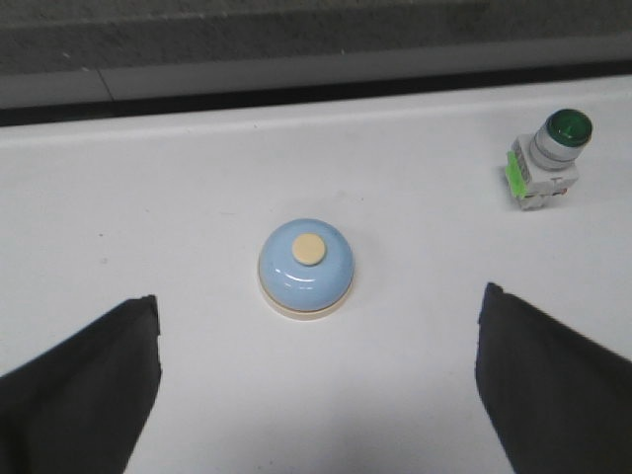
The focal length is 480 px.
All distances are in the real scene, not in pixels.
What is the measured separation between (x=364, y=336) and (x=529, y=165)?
0.502 ft

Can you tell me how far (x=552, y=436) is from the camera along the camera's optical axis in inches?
3.04

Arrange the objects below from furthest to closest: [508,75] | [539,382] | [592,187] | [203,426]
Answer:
[508,75] > [592,187] > [203,426] > [539,382]

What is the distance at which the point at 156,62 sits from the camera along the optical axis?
0.324 m

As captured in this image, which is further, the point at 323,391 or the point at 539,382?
the point at 323,391

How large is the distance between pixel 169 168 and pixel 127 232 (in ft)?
0.183

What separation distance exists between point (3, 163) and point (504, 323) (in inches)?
14.58

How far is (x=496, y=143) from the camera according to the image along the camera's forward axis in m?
0.372

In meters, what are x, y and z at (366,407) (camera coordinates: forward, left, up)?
(0.287, -0.029, -0.113)

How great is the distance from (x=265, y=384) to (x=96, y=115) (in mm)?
241

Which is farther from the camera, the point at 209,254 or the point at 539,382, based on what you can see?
the point at 209,254

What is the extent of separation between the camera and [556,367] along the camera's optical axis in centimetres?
8.0

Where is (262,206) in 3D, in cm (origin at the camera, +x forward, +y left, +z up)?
(34.4, 3.9, 0.6)

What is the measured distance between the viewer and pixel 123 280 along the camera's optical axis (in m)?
0.316

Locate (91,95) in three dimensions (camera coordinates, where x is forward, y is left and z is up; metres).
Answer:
(0.360, 0.166, 0.088)

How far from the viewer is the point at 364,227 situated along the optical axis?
13.37 inches

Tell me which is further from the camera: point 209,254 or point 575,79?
point 575,79

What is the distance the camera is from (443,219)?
1.125ft

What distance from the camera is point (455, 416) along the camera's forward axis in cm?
28.6

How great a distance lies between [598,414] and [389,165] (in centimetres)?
30.1

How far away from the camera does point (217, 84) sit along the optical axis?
1.202 ft

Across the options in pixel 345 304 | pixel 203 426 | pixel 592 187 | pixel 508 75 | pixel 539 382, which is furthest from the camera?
pixel 508 75

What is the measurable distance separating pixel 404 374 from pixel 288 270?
9.5 centimetres
